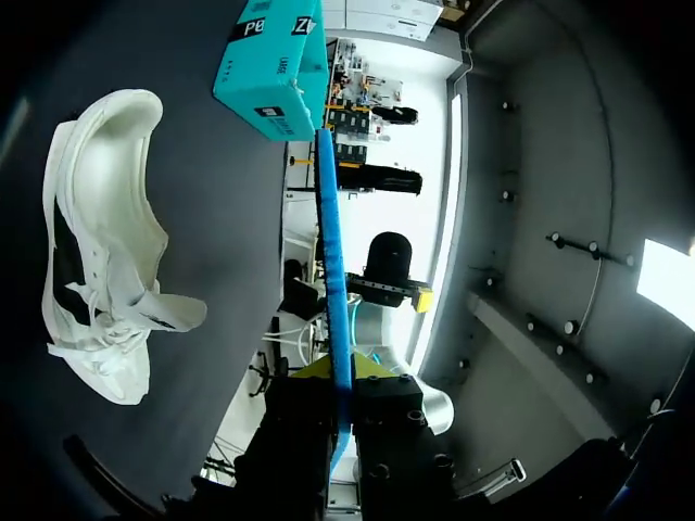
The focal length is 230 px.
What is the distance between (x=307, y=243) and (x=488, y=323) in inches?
100.70

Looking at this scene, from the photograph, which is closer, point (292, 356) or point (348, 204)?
point (348, 204)

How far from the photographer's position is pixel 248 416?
2.350 meters

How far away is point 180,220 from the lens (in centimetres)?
28.4

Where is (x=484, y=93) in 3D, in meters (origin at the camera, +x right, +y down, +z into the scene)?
(2.153, -2.662, 2.271)

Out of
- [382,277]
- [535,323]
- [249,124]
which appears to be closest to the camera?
[382,277]

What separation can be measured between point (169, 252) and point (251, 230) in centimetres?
34.8

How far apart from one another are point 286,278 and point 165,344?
7.724ft

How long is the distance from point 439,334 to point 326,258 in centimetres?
375.4

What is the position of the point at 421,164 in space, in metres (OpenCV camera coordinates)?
(1.123, -1.495, 2.994)

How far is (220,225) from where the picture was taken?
42.2 cm

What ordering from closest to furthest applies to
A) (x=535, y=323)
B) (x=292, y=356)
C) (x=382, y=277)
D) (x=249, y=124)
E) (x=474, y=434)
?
(x=382, y=277), (x=249, y=124), (x=535, y=323), (x=474, y=434), (x=292, y=356)

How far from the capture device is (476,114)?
2415 millimetres

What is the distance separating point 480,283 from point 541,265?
3.935ft

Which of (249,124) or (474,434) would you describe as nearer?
(249,124)

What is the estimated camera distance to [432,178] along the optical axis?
10.029 ft

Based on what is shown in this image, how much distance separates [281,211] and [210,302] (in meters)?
0.590

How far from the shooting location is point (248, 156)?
49.3cm

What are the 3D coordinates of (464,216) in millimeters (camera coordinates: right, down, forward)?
(1670, -700, 2860)

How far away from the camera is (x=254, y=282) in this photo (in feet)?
2.185

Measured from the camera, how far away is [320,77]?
57.0cm

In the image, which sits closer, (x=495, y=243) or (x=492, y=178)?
(x=492, y=178)

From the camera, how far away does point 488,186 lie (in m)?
2.684
